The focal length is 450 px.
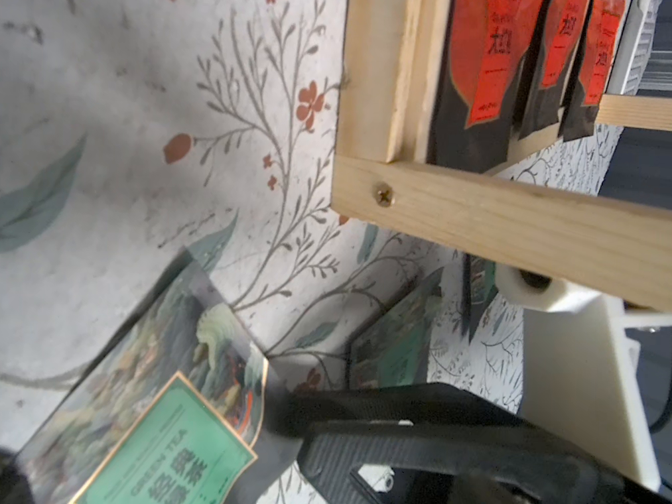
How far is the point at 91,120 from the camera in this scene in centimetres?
7.9

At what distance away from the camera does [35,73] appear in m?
0.068

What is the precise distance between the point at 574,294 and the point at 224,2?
14.1 centimetres

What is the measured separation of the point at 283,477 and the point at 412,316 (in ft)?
0.322

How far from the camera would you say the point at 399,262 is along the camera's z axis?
0.738 feet

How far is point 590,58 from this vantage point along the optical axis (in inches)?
11.64

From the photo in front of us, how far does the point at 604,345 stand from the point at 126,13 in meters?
0.175

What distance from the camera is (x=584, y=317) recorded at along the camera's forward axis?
18.0 cm

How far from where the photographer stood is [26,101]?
68mm

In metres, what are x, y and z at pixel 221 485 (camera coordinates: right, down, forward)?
(-0.039, 0.073, 0.145)

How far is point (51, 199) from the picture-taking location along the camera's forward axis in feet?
0.249

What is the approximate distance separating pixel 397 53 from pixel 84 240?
98 mm

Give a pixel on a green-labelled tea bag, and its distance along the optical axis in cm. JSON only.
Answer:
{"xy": [171, 469], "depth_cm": 12.3}

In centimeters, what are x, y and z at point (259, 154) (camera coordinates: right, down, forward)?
(-2.2, -2.6, 12.2)

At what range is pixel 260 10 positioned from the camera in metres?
0.109

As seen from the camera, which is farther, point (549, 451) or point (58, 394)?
point (549, 451)

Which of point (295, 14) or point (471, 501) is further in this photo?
point (295, 14)

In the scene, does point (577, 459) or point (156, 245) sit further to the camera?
point (577, 459)
